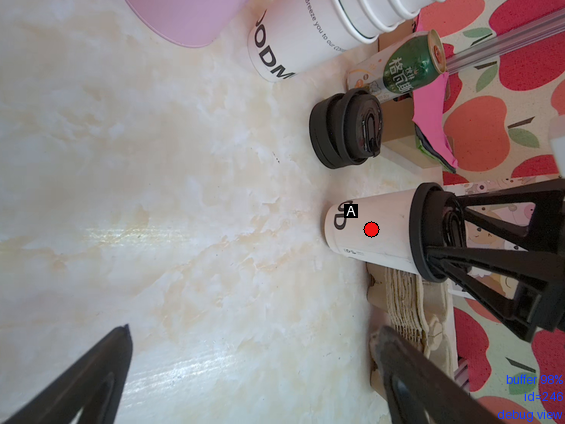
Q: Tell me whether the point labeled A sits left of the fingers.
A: no
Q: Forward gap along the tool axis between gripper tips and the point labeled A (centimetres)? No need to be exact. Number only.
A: 16
